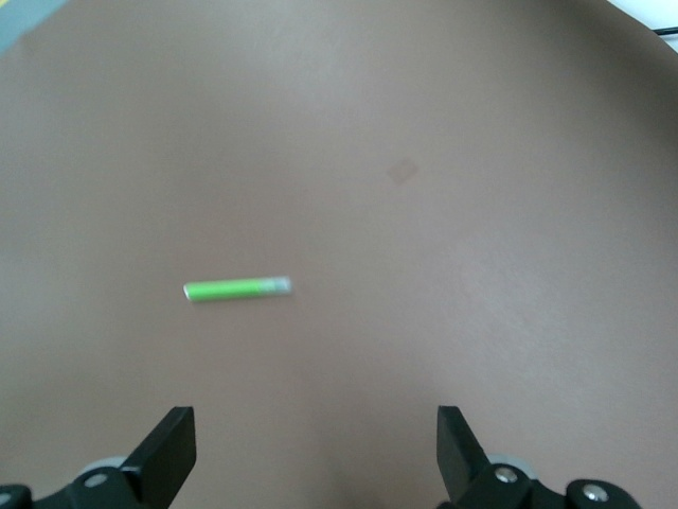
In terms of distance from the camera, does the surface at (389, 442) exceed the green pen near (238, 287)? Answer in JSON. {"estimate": false}
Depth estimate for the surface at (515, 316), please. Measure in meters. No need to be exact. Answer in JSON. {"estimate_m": 0.38}
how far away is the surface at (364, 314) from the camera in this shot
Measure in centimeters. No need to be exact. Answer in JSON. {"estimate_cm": 42}
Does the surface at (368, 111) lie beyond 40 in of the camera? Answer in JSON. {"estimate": false}
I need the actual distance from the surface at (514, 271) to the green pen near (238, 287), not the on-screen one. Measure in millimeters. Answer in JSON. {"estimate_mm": 292}
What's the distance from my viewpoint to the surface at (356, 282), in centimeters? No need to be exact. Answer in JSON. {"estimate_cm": 43}
